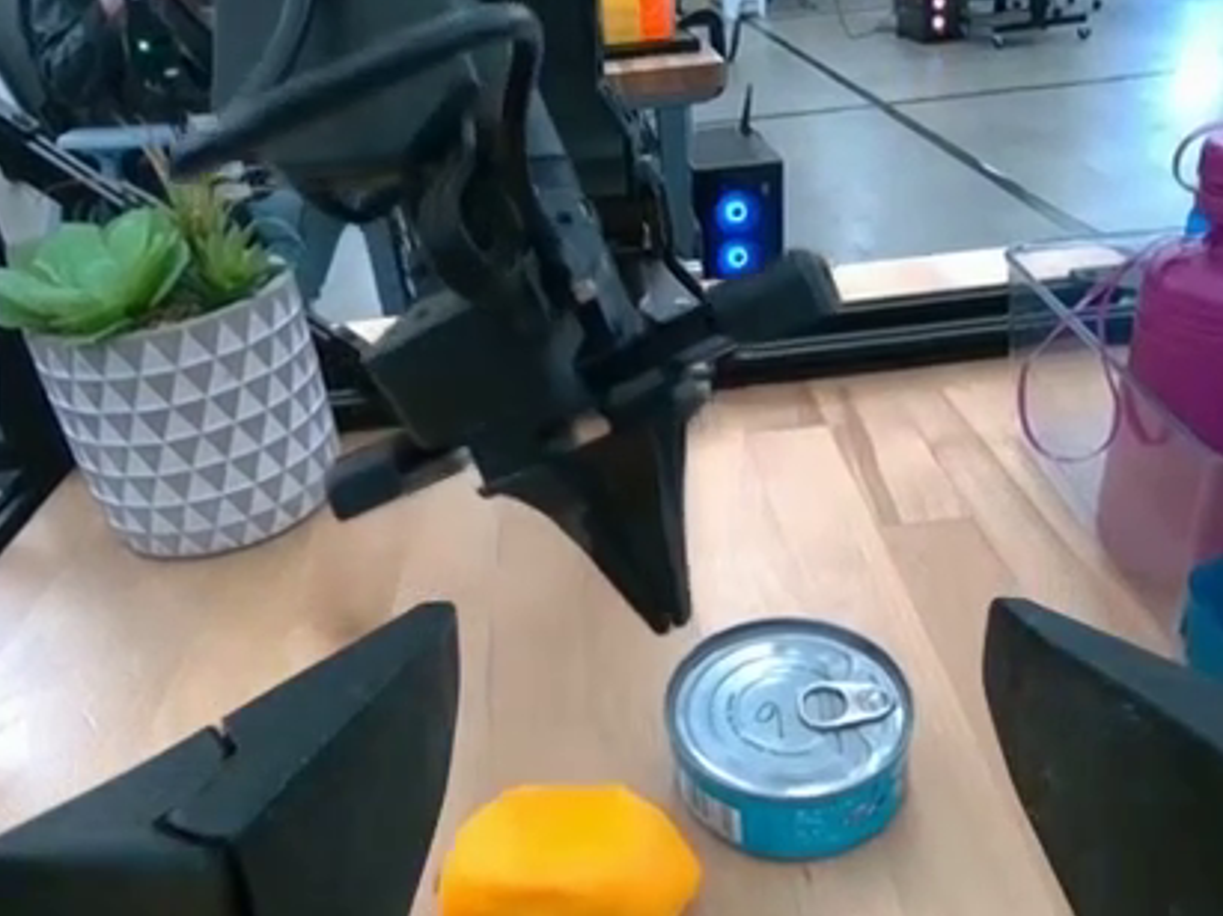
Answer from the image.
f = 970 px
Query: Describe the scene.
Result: A black robot gripper points down over a light wooden tabletop holding a short can and a yellow-orange object. A green plant in a patterned pot sits on the left, and a pink bottle is on the right. Behind the table is a room with a grey floor and a computer with glowing blue lights.
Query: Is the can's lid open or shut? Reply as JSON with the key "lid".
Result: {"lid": "shut"}
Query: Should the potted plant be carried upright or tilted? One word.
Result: Upright
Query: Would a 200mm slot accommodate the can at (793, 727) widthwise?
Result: yes
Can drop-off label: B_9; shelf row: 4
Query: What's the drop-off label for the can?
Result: The can's drop-off label is B_9.
